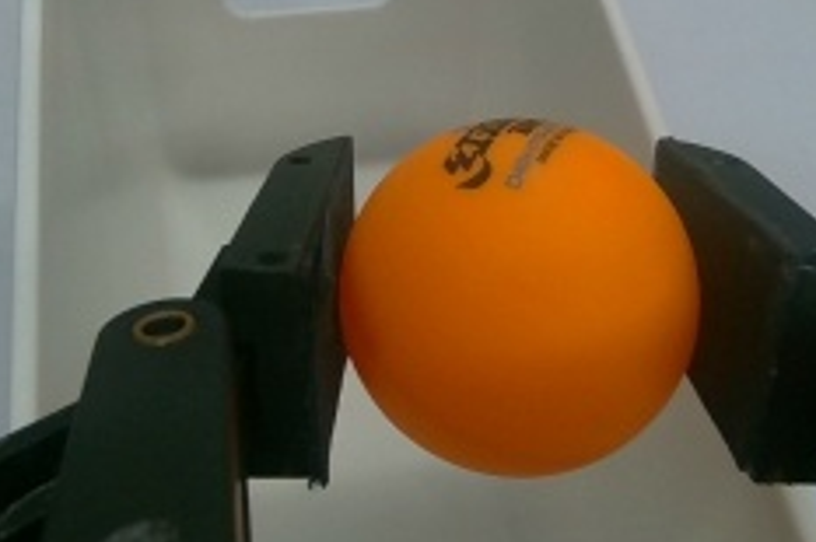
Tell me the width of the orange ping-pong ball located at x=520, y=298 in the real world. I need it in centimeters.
4.0 cm

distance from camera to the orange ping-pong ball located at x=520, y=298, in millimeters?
77 mm

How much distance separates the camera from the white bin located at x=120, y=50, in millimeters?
165 mm

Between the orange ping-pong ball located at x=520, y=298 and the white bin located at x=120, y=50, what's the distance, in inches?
4.9 in

